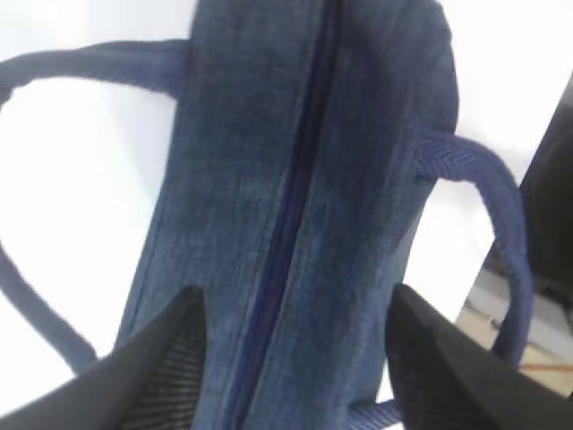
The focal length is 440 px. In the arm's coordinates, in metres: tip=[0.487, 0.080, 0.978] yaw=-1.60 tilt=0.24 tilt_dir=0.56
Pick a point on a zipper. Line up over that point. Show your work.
Zipper: pixel (253, 342)
Going straight down, the gripper lands at: (329, 193)
Error right in the picture ≈ -0.023 m
Error up in the picture ≈ -0.037 m
Picture right, in the arm's axes = (cos(yaw), sin(yaw)) = (cos(-1.60), sin(-1.60)) = (-0.029, -1.000)
Picture up, in the arm's axes = (-sin(yaw), cos(yaw)) = (1.000, -0.029)
Move = error right · picture right + error up · picture up = -0.023 · (-0.029, -1.000) + (-0.037) · (1.000, -0.029) = (-0.036, 0.024) m
Target = tip + move = (0.487, 0.080) + (-0.036, 0.024) = (0.451, 0.104) m
Length of the move = √((-0.036)² + 0.024²) = 0.043 m
Lined up before moving (within 0.02 m)? 0.043 ≥ 0.02, so no
